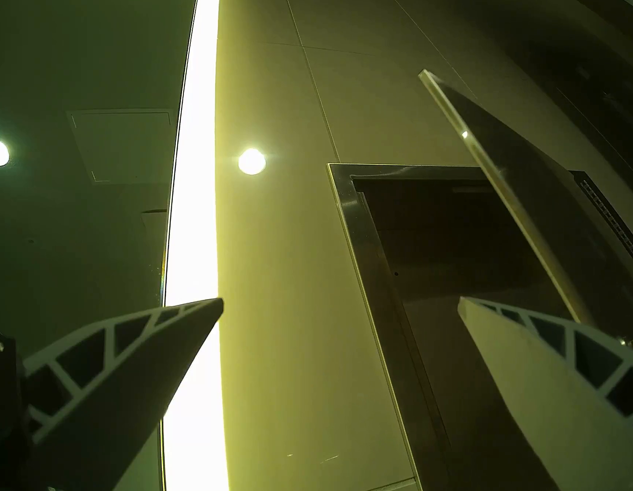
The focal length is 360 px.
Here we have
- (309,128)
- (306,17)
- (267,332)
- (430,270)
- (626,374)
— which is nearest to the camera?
(626,374)

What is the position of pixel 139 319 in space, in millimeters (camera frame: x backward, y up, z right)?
(-88, -18, -43)

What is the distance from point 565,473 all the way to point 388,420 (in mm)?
228

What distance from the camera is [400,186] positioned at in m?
0.419

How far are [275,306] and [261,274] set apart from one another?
33 millimetres

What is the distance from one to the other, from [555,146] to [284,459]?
0.634m

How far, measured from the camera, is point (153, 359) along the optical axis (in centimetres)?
8.4

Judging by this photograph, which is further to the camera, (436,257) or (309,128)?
(309,128)

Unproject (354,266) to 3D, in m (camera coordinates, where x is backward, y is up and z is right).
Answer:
(-0.347, -0.021, 0.037)

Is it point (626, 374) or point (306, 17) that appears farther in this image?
point (306, 17)

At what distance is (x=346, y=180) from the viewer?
407mm

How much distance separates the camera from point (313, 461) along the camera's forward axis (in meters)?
0.250

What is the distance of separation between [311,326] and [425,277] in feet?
0.414

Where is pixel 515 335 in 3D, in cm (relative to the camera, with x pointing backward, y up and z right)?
(-8.4, -2.3, 4.8)

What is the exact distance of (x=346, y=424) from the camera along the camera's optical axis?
268mm

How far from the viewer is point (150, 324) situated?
0.285 ft

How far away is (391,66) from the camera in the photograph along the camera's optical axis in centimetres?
60.1

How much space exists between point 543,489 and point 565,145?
0.570 meters

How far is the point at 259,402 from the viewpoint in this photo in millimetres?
266

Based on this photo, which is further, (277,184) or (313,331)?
(277,184)

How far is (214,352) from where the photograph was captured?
0.281 m

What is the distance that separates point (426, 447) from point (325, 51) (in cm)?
59.1

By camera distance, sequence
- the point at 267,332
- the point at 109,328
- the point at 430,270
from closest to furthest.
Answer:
the point at 109,328 < the point at 267,332 < the point at 430,270
